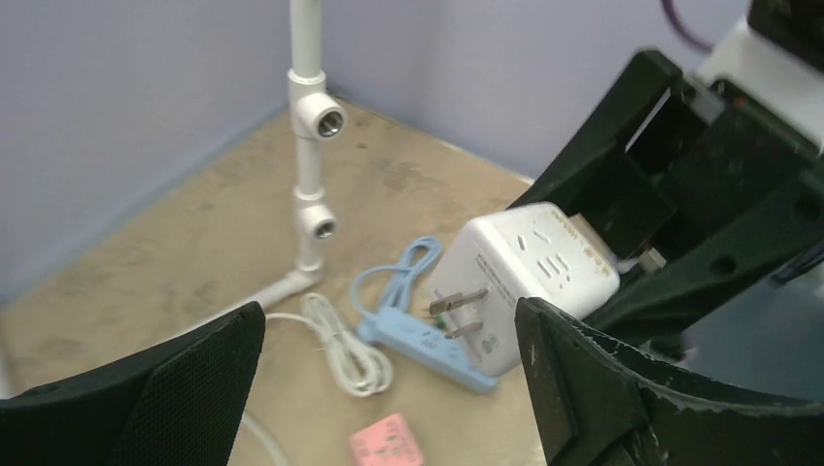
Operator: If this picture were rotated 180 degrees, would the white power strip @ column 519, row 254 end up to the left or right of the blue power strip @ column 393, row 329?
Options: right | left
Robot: left
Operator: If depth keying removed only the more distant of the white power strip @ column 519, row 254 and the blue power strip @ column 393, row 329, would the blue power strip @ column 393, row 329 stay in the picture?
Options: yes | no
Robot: no
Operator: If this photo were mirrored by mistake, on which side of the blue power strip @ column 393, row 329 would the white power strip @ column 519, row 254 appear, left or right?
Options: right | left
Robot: left
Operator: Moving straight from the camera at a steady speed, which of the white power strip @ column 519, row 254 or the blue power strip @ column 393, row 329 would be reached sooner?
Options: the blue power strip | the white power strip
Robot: the white power strip
